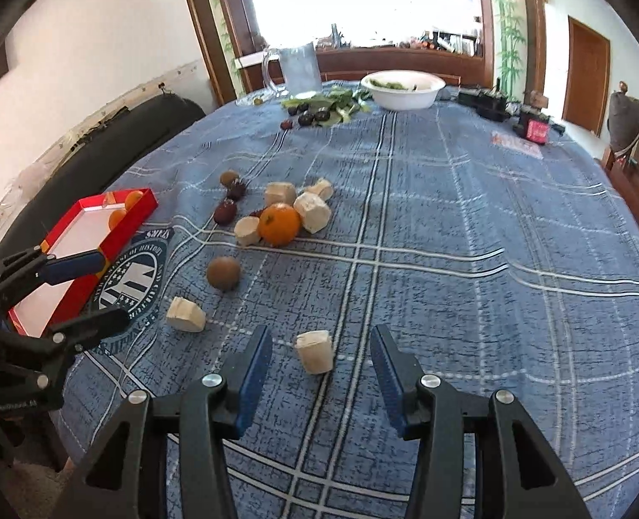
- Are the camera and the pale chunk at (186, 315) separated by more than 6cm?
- yes
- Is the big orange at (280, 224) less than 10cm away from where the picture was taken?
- no
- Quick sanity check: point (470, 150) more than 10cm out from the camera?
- yes
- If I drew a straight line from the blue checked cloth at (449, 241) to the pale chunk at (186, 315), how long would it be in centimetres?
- 19.4cm
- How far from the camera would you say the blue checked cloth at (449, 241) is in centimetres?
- 18.0cm
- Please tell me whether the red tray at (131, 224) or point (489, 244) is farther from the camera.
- the red tray at (131, 224)
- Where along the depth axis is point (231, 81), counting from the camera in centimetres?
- 131.4cm
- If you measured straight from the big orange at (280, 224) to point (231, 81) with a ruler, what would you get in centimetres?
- 167.7cm
